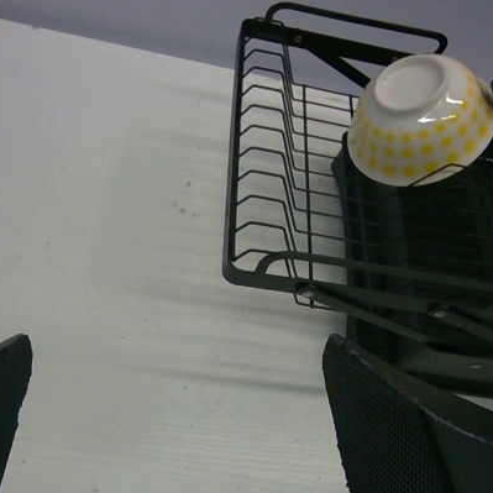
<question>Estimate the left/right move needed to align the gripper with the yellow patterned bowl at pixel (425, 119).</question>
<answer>Maybe 18.7 cm to the right.</answer>
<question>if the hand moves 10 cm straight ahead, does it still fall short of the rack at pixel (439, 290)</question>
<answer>yes</answer>
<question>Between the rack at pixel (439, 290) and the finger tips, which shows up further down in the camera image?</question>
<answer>The finger tips are further down in the camera image.</answer>
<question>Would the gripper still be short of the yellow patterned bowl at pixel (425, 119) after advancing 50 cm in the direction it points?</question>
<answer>no</answer>
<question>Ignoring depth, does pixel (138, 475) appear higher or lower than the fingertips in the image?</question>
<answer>Pixel (138, 475) is lower in the image.</answer>
